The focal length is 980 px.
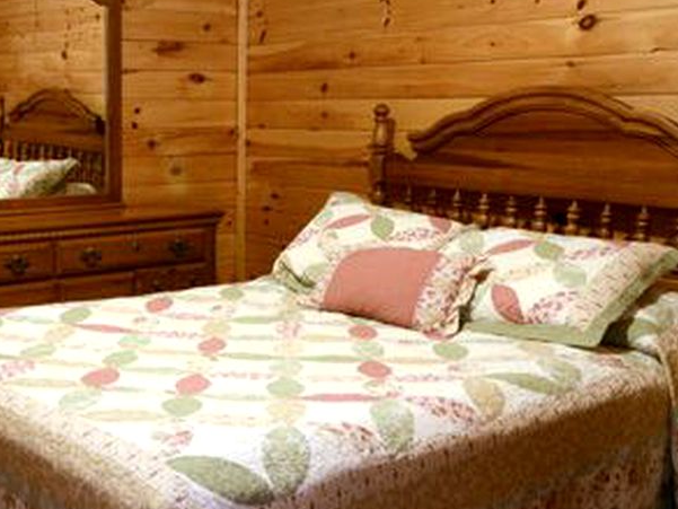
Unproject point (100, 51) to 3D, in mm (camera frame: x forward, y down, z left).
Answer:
(3958, -820, 967)

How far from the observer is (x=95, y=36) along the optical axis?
3.93 meters

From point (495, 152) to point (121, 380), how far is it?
5.52 feet

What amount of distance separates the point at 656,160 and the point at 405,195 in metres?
0.96

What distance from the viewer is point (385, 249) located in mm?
2841

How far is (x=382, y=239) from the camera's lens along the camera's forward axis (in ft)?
9.91

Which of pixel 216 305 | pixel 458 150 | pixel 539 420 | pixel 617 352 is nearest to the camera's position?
pixel 539 420

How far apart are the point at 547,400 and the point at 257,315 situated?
96 cm

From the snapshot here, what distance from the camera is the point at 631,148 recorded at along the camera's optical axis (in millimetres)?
2953

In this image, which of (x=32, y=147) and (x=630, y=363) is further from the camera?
(x=32, y=147)

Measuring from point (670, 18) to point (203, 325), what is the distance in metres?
1.59

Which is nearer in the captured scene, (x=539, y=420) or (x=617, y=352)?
(x=539, y=420)

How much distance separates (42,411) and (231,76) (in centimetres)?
283

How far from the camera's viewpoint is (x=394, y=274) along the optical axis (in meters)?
2.73

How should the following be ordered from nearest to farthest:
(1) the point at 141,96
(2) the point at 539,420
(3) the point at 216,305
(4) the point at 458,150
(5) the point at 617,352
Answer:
(2) the point at 539,420 < (5) the point at 617,352 < (3) the point at 216,305 < (4) the point at 458,150 < (1) the point at 141,96

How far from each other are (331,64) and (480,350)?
191 centimetres

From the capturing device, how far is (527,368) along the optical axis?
2245 millimetres

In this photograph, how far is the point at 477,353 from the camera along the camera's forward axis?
2390 mm

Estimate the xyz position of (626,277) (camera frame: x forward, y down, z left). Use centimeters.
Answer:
(254, 6, -71)

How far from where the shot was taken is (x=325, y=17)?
402 centimetres

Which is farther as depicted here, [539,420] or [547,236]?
[547,236]

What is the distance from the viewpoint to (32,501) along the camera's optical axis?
174 cm

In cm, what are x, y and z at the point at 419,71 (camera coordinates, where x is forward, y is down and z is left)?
(365, -66, -28)
